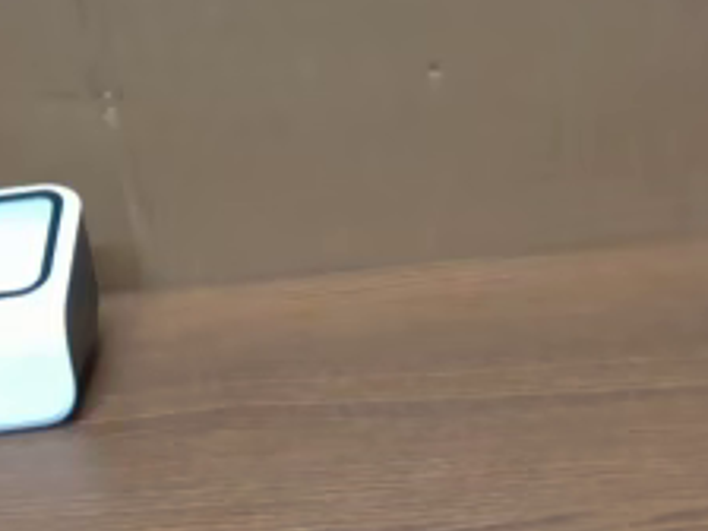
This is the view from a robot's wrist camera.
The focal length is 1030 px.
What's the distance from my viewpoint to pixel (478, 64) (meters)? 0.592 m
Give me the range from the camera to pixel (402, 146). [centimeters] 61.3 cm
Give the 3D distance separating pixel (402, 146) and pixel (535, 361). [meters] 0.167 m
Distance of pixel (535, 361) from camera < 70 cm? yes
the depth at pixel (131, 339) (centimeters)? 58.7 cm
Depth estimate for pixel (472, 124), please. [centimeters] 60.6 cm
